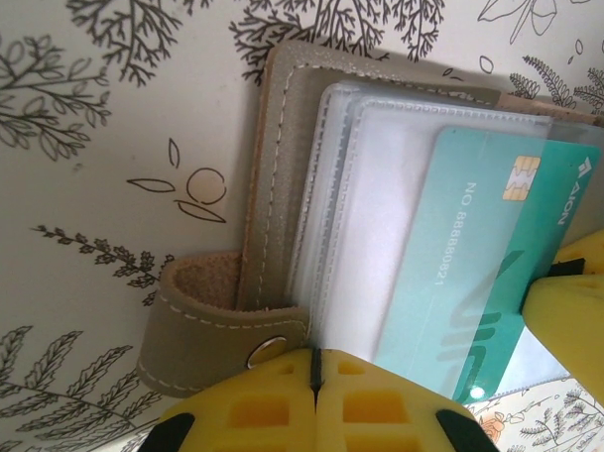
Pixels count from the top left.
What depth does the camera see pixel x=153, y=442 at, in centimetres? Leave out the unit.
5.5
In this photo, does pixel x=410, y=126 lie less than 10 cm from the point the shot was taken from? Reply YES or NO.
YES
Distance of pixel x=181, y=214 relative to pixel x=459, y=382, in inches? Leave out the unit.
3.9
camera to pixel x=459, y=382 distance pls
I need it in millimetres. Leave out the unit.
118
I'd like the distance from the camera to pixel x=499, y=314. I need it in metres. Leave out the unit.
0.111
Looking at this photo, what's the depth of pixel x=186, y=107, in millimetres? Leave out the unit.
67
